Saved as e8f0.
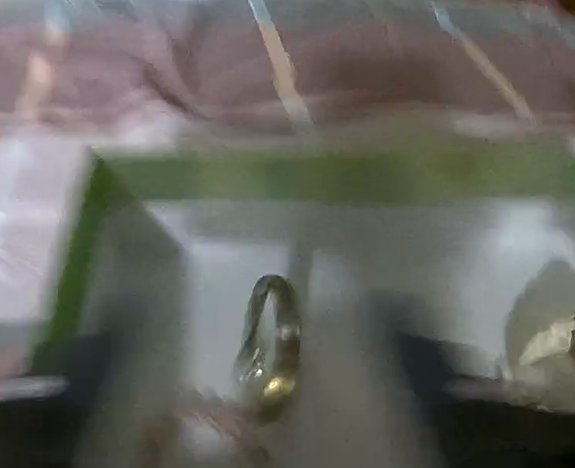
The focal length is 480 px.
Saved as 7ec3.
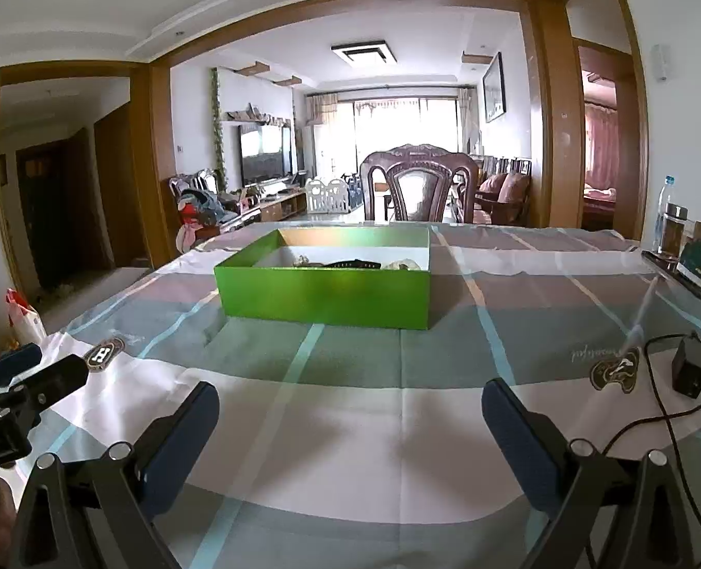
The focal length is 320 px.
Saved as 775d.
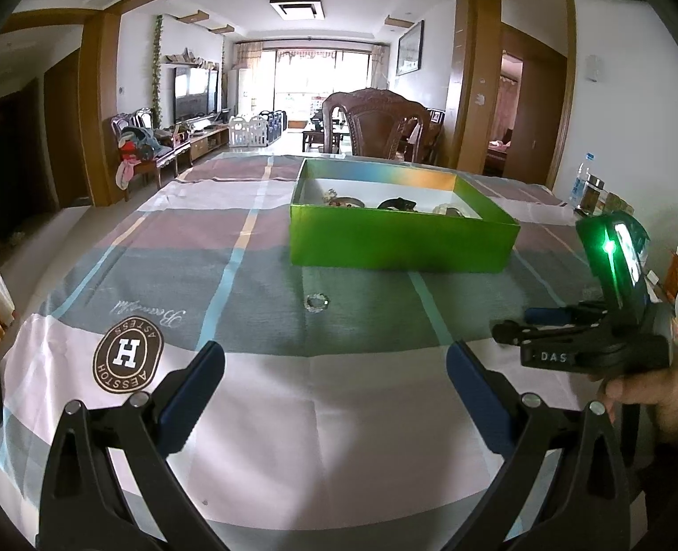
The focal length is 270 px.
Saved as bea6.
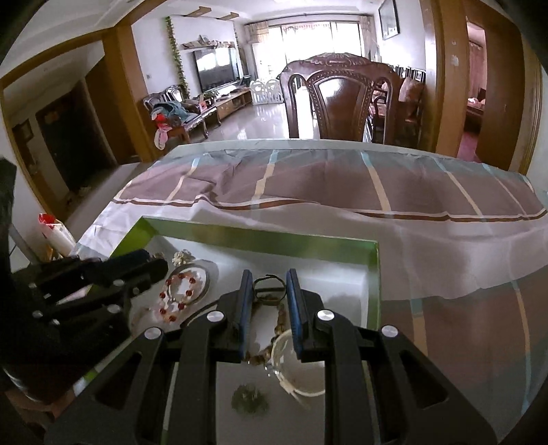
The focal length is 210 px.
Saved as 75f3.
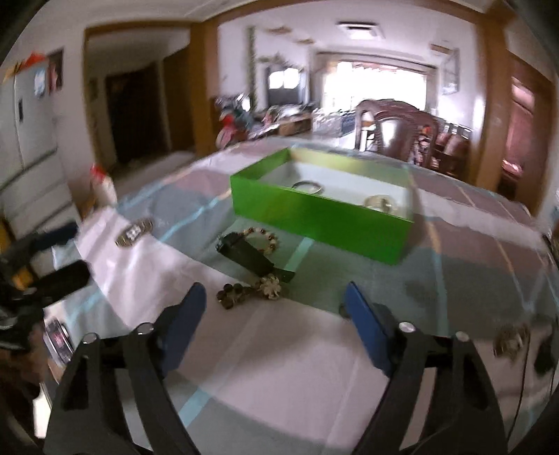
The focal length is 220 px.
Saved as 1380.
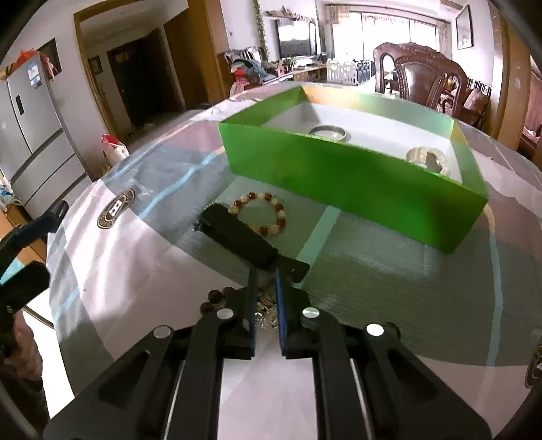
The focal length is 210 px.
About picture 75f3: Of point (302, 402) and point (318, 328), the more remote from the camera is point (318, 328).
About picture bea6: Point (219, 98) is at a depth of 352.0 centimeters.
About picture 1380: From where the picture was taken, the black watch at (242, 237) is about 16.3 centimeters away.
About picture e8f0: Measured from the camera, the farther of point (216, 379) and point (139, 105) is point (139, 105).
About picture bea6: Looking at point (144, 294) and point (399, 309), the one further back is point (144, 294).
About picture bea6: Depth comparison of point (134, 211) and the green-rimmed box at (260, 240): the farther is point (134, 211).
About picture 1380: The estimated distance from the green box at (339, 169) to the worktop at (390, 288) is 10.6 centimeters.
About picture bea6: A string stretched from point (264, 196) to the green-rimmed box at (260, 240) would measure 15.6 centimeters.
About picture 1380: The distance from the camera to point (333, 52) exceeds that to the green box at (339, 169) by 385.8 centimeters.
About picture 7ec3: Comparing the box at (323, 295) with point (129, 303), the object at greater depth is point (129, 303).
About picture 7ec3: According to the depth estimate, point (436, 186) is 110.8 centimeters from the camera.
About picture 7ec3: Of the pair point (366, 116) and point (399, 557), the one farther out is point (366, 116).
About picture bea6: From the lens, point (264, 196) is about 34.6 centimeters away.
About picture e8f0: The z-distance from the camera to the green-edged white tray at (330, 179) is 20.4 centimeters.
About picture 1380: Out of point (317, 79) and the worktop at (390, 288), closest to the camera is the worktop at (390, 288).
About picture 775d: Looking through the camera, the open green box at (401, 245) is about 28.7 centimeters away.
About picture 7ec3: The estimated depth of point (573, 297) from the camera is 40.2 centimeters.
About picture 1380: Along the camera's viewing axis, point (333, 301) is 14.0 centimeters out.
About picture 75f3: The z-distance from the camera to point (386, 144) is 90.4 centimeters.
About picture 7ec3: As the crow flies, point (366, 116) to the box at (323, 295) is 606.4 centimeters.
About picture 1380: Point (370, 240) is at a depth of 17.0 centimeters.
